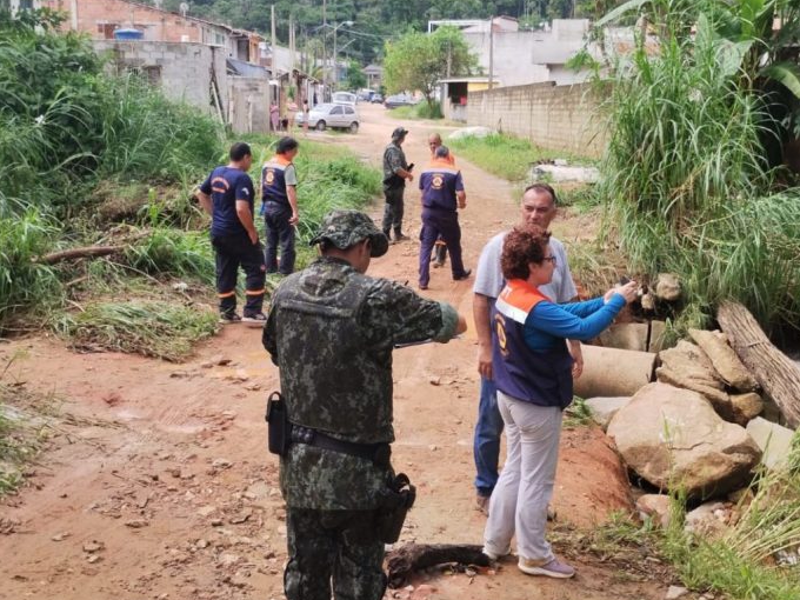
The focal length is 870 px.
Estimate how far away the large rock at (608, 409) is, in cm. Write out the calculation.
Opposite edges: (583, 400), (629, 400)
Actual span ≈ 32.1 cm
Span in the image = 629 − 583 = 46 px
Distance from the camera = focal length × actual span ÷ span in the image = 870 × 32.1 ÷ 46 = 607.1 cm
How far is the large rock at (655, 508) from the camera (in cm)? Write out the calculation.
Opposite edges: (635, 510), (671, 510)
Actual span ≈ 19.1 cm
Span in the image = 671 − 635 = 36 px
Distance from the camera = focal length × actual span ÷ span in the image = 870 × 19.1 ÷ 36 = 461.6 cm
